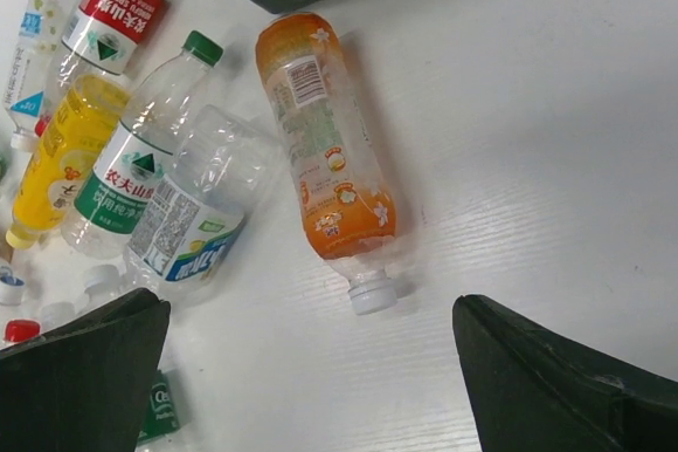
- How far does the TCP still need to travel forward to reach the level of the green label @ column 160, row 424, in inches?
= 2.7
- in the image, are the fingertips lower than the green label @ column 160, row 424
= no
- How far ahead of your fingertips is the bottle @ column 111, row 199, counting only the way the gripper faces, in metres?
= 0.226
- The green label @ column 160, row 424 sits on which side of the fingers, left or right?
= left
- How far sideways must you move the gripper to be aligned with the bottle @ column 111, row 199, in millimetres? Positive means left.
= 180
